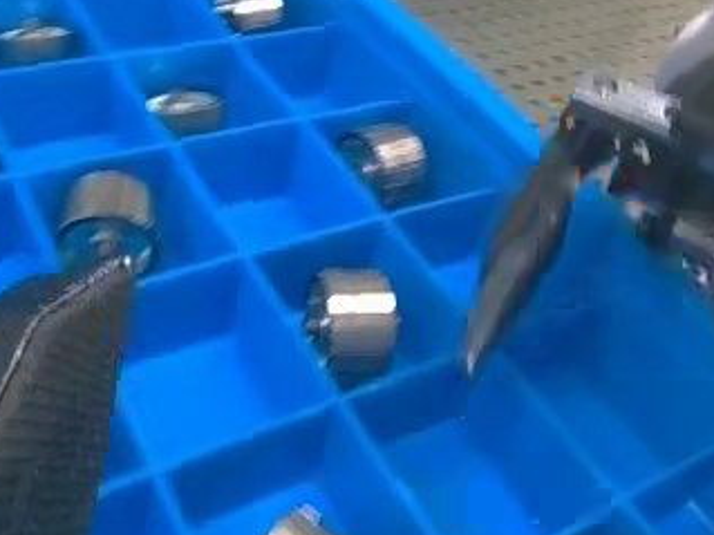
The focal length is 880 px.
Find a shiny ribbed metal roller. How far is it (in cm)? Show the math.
Position in the image: (108, 222)
Edges: (62, 218), (153, 224)
Apparent span = sqrt((153 - 62)^2 + (224 - 218)^2) = 91 px
Physical span ≈ 2.8 cm
Depth = focal length * physical span / apparent span = 880 * 2.8 / 91 = 27.1 cm
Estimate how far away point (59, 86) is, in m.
0.322
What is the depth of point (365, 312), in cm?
25.9
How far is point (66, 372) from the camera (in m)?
0.082
